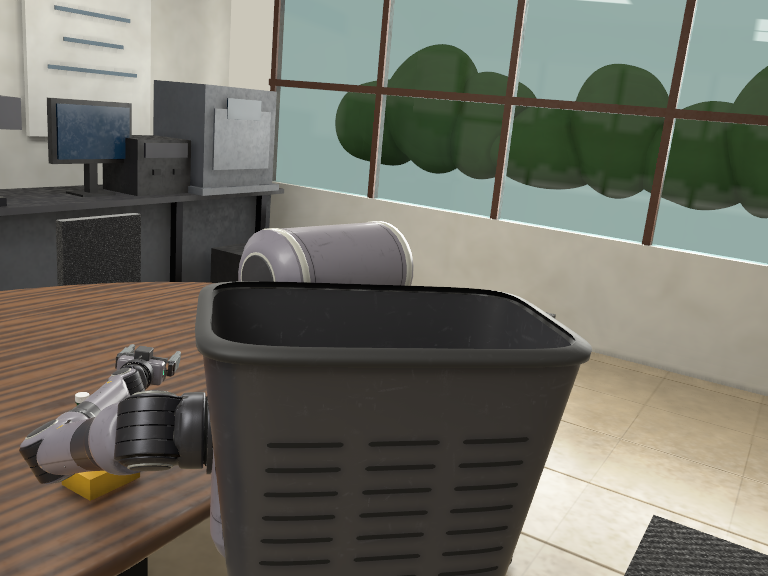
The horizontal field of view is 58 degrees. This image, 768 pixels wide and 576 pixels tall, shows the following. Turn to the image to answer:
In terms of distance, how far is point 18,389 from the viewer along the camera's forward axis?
1983 millimetres

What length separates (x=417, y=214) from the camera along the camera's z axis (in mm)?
5781

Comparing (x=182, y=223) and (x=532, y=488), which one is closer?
(x=532, y=488)

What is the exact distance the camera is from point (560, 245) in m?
5.178

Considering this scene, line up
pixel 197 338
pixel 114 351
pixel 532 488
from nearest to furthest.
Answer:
pixel 197 338
pixel 532 488
pixel 114 351

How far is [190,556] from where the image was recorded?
2487 millimetres

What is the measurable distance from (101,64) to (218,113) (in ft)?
4.143

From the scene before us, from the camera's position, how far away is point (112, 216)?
3721 mm

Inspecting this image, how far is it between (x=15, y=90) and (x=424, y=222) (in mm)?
3221

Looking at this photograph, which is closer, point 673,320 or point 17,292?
point 17,292

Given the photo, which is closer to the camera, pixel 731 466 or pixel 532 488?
pixel 532 488

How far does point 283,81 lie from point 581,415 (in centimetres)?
403.7

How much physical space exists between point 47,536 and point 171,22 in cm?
562.9

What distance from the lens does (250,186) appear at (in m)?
5.447

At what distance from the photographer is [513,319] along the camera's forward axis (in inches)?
33.04

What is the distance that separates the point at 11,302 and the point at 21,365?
2.305 ft

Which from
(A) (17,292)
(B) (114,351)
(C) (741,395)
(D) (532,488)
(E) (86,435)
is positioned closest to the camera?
(D) (532,488)

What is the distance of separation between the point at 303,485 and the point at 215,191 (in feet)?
15.530

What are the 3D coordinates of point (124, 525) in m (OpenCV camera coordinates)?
(-0.528, 0.483, 1.415)

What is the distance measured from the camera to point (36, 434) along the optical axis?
1.091 metres

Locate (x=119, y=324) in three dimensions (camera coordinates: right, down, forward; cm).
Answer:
(-98.7, 13.6, 259.8)

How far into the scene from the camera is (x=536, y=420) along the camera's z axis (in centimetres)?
67.5

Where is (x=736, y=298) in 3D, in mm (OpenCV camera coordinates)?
(2331, 69, 4603)
